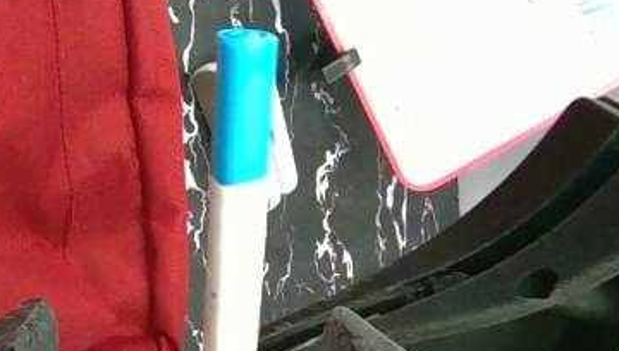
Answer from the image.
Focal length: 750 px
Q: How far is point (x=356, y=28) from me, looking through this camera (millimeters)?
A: 554 mm
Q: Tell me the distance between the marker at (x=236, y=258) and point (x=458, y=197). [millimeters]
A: 659 mm
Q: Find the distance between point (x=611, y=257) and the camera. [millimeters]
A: 165 mm
